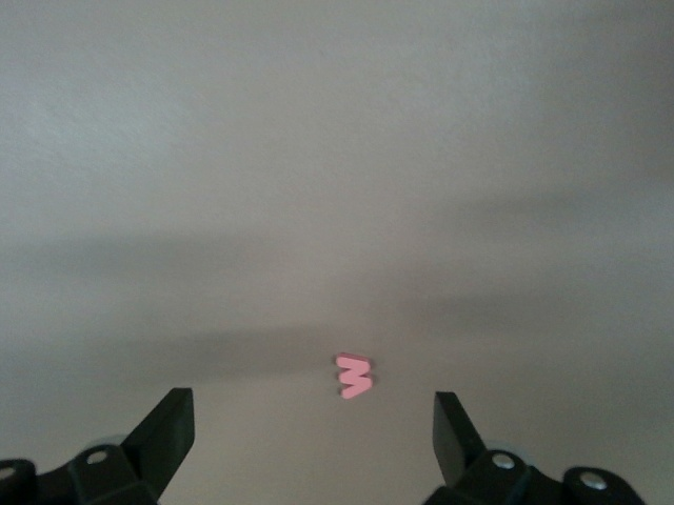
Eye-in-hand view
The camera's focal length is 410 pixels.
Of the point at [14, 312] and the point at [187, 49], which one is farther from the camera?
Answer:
point at [14, 312]
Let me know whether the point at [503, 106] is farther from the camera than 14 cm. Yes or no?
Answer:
Yes.
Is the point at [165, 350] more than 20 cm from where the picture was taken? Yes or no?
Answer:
Yes.
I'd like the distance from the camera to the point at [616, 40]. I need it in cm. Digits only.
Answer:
26.8
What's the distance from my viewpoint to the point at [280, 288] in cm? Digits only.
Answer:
30.2
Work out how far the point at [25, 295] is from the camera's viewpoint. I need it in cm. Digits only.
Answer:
30.1
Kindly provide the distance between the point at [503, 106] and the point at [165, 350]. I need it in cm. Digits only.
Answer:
30.3
